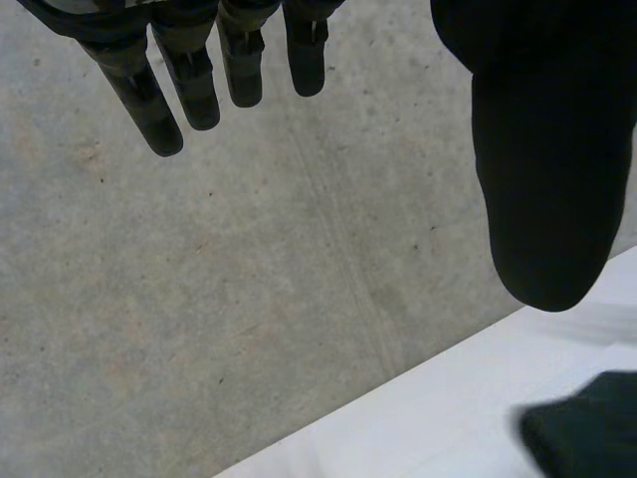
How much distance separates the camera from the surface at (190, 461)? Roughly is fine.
The depth is 46 cm.

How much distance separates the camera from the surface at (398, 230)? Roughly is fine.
The depth is 55 cm.

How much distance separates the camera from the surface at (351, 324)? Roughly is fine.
The depth is 52 cm.

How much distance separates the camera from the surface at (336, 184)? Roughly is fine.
The depth is 53 cm.

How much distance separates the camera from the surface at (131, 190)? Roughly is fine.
The depth is 46 cm.

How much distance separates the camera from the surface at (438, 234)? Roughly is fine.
The depth is 57 cm.

